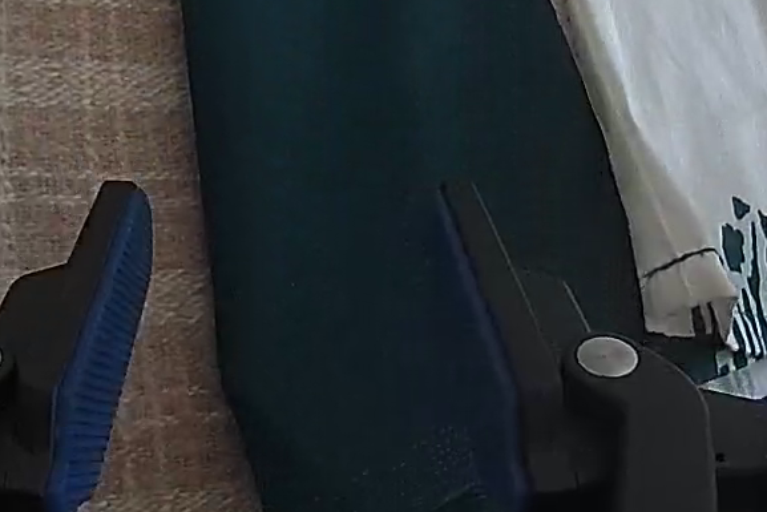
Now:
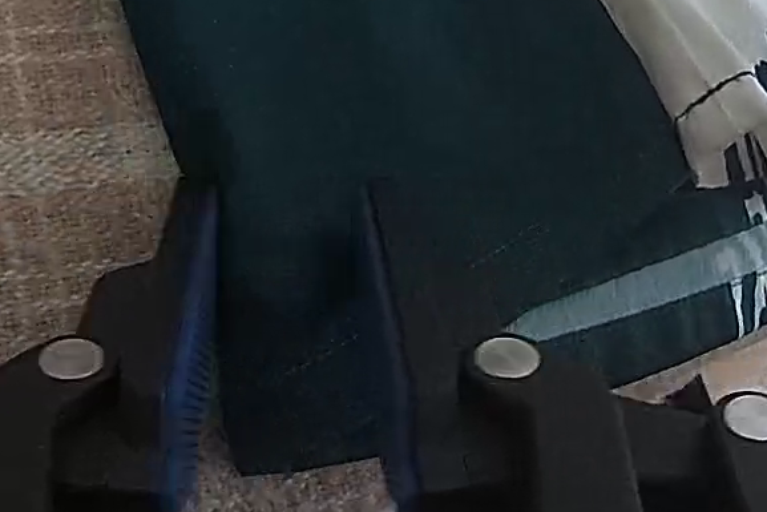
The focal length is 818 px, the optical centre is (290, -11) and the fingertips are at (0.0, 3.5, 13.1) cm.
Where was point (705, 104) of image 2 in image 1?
[672, 270]
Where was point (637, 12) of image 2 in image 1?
[629, 172]
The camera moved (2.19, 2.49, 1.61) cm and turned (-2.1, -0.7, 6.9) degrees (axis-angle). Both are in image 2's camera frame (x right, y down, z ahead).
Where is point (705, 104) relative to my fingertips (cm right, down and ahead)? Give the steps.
Match in image 1: (672, 270)
Lens distortion: too large to triangulate
Estimated depth ≈ 15.6 cm
Right of the camera ≈ 8.8 cm
Down from the camera ≈ 2.4 cm
From the fingertips = (right, down, depth) − fingertips = (8.8, 2.4, 15.6) − (0.0, 3.5, 13.1) = (8.8, -1.1, 2.5) cm
If I closed now, would that point be between the fingertips? no
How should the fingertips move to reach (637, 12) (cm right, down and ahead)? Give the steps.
Match in image 1: (629, 172)
Lens distortion: too large to triangulate
Estimated depth ≈ 17.4 cm
Right of the camera ≈ 7.9 cm
Down from the camera ≈ 0.5 cm
From the fingertips = (right, down, depth) − fingertips = (7.9, 0.5, 17.4) − (0.0, 3.5, 13.1) = (7.9, -3.0, 4.3) cm
If I closed now, would that point be between the fingertips? no
